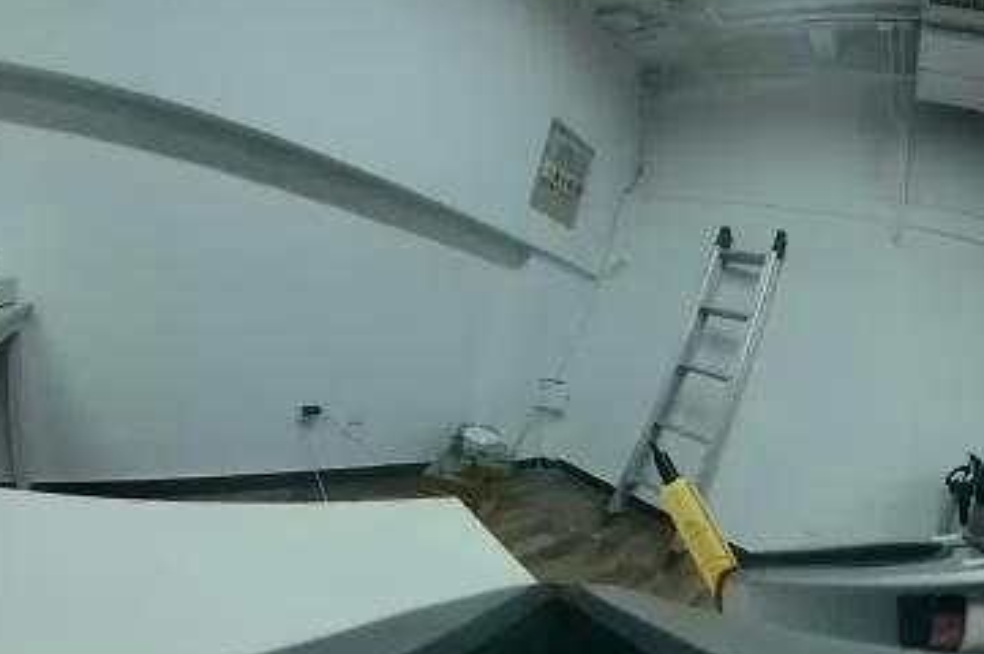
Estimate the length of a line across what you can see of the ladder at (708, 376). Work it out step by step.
True size ≈ 40.3 cm
Endpoints: (674, 362), (739, 389)
Apparent size = sqrt((739 - 674)^2 + (389 - 362)^2) = 70 px
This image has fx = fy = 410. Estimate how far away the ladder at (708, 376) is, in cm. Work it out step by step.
Depth = focal length * true size / apparent size = 410 * 40.3 / 70 = 236.0 cm
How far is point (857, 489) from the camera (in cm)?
180.3
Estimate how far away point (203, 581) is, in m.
0.301
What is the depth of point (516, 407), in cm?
268.3
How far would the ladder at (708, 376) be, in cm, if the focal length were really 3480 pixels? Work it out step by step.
Depth = focal length * true size / apparent size = 3480 * 40.3 / 70 = 2003.5 cm
